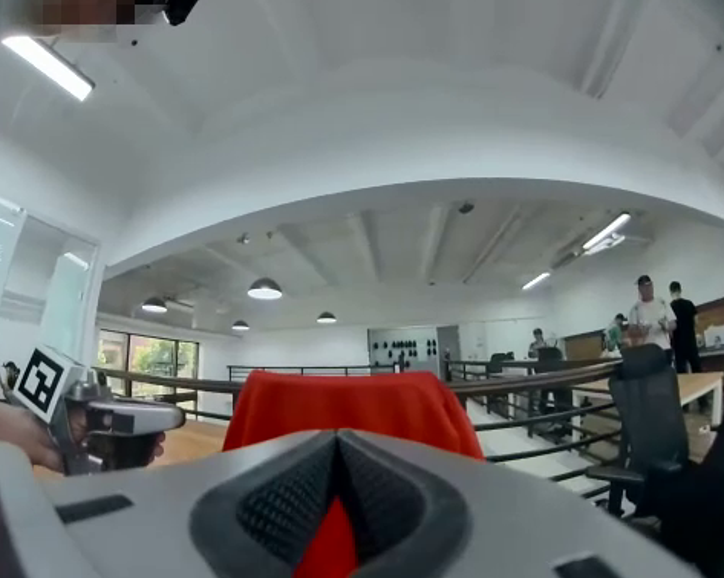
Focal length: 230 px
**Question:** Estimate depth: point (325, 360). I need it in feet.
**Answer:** From the lens, point (325, 360) is about 20.4 feet away.

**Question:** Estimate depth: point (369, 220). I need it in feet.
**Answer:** From the lens, point (369, 220) is about 14.7 feet away.

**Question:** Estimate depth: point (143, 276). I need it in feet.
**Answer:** From the lens, point (143, 276) is about 14.4 feet away.

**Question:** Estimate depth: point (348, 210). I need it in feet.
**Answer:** From the lens, point (348, 210) is about 5.4 feet away.

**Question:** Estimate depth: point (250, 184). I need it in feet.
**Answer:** From the lens, point (250, 184) is about 5.5 feet away.

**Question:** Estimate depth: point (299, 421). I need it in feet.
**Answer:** From the lens, point (299, 421) is about 0.8 feet away.

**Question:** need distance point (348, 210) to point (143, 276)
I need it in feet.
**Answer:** As the crow flies, point (348, 210) to point (143, 276) is 20.0 feet.

